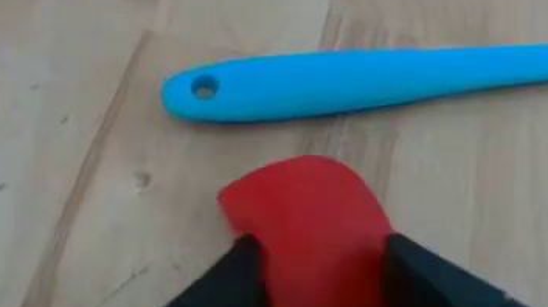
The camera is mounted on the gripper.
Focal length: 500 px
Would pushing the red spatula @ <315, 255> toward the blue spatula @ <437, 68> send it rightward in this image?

Yes.

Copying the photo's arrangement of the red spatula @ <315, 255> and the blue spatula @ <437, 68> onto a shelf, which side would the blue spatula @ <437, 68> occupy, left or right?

Right.

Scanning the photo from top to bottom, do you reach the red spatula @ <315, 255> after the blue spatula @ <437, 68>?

Yes.

